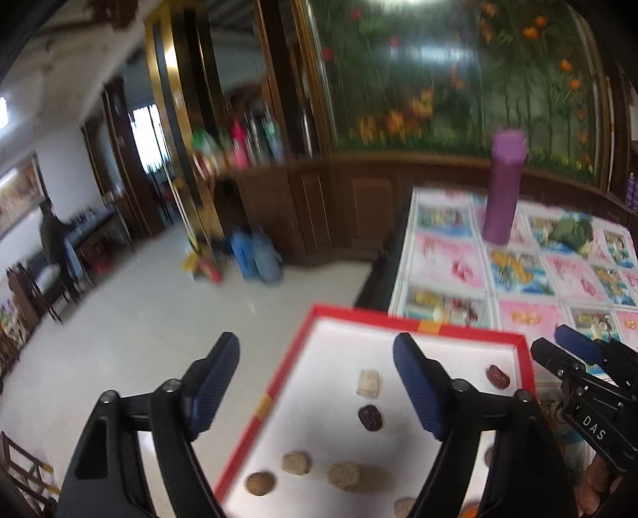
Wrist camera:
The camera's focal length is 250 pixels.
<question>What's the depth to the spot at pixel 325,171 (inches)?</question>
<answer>It's about 54 in away.</answer>
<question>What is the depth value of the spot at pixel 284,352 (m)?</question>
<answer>It's roughly 1.21 m from the lens.</answer>
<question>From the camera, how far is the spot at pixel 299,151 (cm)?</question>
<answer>That's 143 cm.</answer>
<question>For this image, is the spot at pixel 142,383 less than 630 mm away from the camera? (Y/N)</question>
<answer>N.</answer>
